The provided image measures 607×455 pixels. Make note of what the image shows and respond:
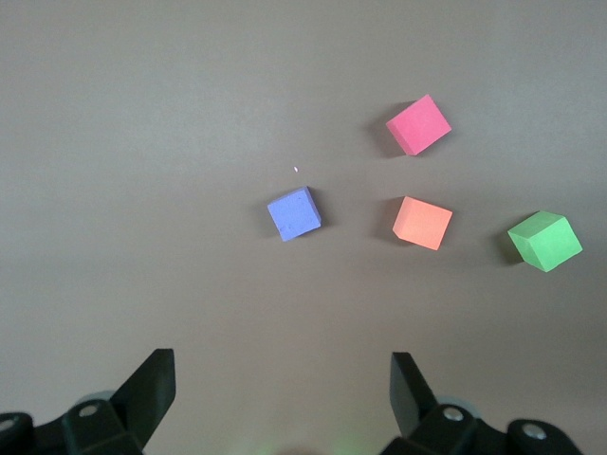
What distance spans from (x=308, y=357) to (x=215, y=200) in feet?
1.04

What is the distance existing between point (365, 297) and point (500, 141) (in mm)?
323

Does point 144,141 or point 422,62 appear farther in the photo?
point 144,141

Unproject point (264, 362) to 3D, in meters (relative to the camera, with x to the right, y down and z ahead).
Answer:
(-0.076, 0.234, 0.655)

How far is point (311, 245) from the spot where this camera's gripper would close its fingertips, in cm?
44.7

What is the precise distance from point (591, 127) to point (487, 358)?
40.2 centimetres

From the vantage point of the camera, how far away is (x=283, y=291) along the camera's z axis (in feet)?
2.06

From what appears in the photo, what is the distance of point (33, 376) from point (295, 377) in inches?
19.53

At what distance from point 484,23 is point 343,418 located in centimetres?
68.6

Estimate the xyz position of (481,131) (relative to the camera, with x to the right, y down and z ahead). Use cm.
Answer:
(26.7, -15.3, 55.8)

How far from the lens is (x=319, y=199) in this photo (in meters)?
0.59

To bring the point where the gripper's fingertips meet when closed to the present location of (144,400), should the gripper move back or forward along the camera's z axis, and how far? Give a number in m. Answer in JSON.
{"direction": "back", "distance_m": 0.041}

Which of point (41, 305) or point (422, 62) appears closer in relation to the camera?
point (422, 62)

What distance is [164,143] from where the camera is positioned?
58.9 cm

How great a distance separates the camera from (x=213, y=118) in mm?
577

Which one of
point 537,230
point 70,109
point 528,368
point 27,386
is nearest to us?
point 537,230

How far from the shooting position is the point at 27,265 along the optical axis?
645 mm

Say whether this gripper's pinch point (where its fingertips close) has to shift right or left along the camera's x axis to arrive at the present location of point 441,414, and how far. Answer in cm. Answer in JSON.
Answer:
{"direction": "right", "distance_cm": 4.9}

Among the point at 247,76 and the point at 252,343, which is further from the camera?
the point at 252,343

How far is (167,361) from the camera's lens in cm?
14.3

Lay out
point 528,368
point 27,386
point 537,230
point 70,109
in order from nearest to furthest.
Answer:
1. point 537,230
2. point 70,109
3. point 528,368
4. point 27,386

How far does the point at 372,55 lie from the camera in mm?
546

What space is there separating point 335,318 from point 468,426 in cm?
54.0

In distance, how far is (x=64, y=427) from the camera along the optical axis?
9.8cm

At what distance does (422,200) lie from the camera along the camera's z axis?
1.917 feet

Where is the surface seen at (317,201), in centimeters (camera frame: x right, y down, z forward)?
(1.7, -4.9, 59.4)

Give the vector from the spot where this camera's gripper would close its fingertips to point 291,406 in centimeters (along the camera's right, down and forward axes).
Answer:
(-1.7, 25.7, 50.5)
